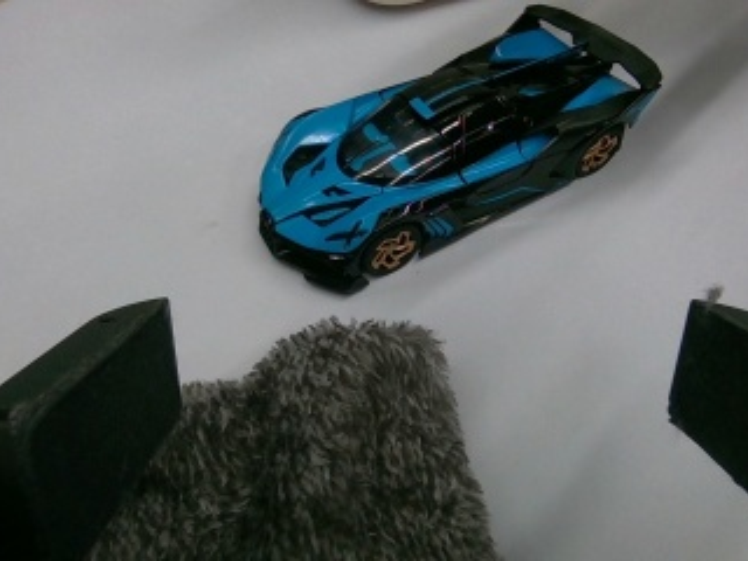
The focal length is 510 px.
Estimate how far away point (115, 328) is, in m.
0.079
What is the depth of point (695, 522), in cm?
12.6
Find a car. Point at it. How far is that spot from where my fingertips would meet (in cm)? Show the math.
Where the fingertips would meet: pixel (422, 314), depth ≈ 11.4 cm
Car: pixel (445, 141), depth ≈ 17.4 cm
Forward = object depth - fingertip depth = 17.4 - 11.4 = 6.0 cm
Right of the fingertips ≈ 1.3 cm
Down from the fingertips ≈ -5.5 cm
Total distance = √(forward² + right² + down²) = √(6.0² + 1.3² + (-5.5)²) = 8.2 cm
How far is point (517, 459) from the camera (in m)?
0.138
